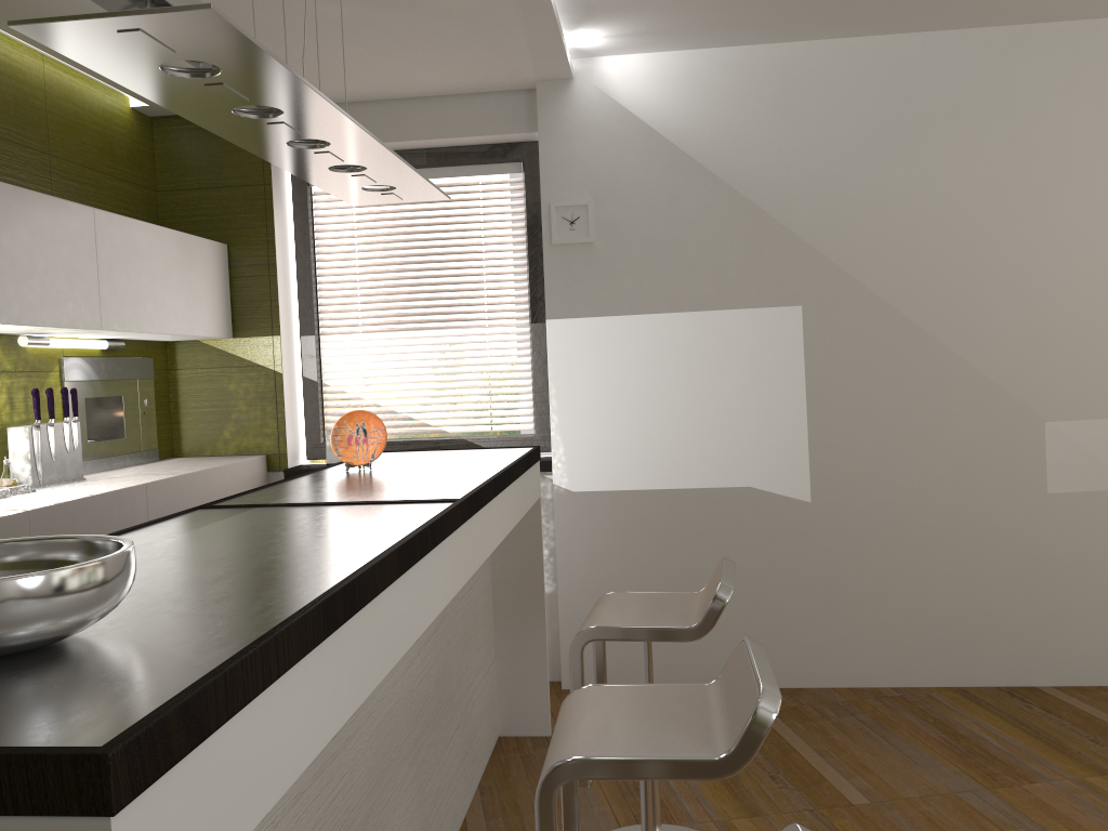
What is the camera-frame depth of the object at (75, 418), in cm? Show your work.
Edge pixels: (73, 388), (79, 447)
True span across the view ~ 21.8 cm
Span in pixels = sqrt((79 - 73)**2 + (447 - 388)**2) = 59 px
Focal length ~ 960 px
Distance = focal length * true span / span in pixels = 960 * 21.8 / 59 = 354.7 cm
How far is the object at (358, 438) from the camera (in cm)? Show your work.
Edge pixels: (358, 409), (358, 466)
True span across the view ~ 18.3 cm
Span in pixels = 466 - 409 = 57 px
Distance = focal length * true span / span in pixels = 960 * 18.3 / 57 = 308.2 cm
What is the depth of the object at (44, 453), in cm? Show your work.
Edge pixels: (8, 453), (82, 453)
True span across the view ~ 26.1 cm
Span in pixels = 82 - 8 = 74 px
Distance = focal length * true span / span in pixels = 960 * 26.1 / 74 = 338.6 cm
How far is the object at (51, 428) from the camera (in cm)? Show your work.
Edge pixels: (49, 387), (54, 459)
True span across the view ~ 25.6 cm
Span in pixels = sqrt((54 - 49)**2 + (459 - 387)**2) = 72 px
Distance = focal length * true span / span in pixels = 960 * 25.6 / 72 = 341.3 cm
